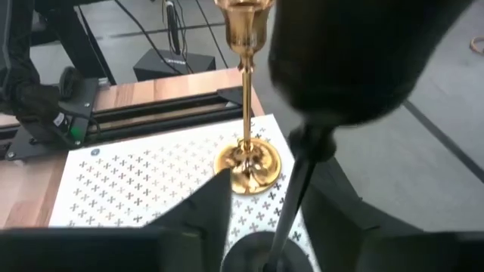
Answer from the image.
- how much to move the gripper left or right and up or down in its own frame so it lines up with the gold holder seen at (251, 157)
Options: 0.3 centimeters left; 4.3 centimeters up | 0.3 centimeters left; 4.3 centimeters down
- 0.3 centimeters left; 4.3 centimeters down
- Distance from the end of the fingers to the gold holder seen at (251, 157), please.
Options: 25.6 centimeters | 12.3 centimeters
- 12.3 centimeters
